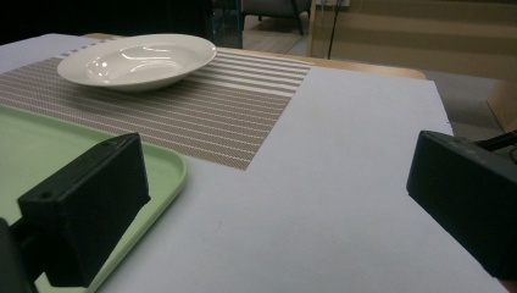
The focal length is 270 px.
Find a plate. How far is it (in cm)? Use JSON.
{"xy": [138, 57], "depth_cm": 43.7}
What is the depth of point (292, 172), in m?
0.23
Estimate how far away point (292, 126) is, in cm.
29.4
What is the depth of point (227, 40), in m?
1.96
